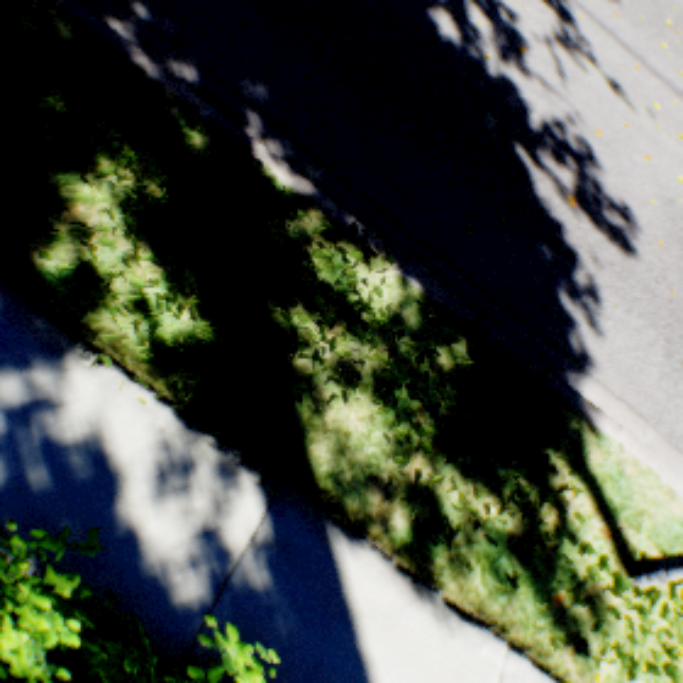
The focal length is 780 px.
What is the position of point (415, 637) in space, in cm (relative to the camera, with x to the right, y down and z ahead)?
(43, 171, 468)

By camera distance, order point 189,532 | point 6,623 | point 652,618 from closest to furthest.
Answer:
1. point 6,623
2. point 189,532
3. point 652,618

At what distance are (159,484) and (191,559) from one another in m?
0.43

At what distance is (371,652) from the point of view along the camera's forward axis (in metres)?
4.50

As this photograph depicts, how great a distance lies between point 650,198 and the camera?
8217 mm

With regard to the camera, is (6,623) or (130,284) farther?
(130,284)

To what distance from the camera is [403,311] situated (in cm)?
568

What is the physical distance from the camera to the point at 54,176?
470 cm

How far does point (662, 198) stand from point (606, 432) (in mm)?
3376

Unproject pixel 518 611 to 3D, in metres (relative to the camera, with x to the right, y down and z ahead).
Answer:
(1.12, 1.70, 5.11)

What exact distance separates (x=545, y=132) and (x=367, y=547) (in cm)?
487

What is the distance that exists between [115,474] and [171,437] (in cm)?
38

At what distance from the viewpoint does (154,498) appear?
13.9ft

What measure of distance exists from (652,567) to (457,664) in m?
1.68

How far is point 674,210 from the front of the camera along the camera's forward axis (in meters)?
8.36

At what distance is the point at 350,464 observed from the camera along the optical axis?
4920 millimetres

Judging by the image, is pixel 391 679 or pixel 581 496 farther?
pixel 581 496

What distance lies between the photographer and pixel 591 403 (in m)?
6.27

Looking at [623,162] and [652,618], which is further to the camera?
[623,162]

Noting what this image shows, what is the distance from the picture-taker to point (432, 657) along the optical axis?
468 cm

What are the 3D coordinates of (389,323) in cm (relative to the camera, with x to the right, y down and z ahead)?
(34, -14, 556)

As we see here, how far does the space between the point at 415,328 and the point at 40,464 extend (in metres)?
2.76

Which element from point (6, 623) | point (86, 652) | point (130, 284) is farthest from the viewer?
point (130, 284)
